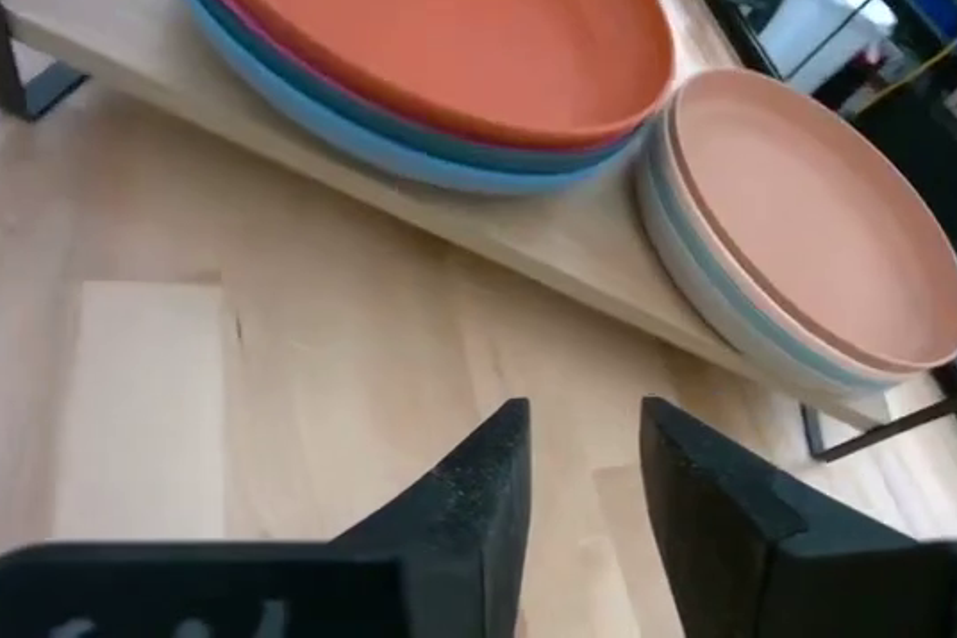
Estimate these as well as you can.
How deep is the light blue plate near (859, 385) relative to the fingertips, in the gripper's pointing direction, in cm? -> 13.6
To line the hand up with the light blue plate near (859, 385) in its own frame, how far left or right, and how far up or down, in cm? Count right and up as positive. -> (+13.3, -6.2)
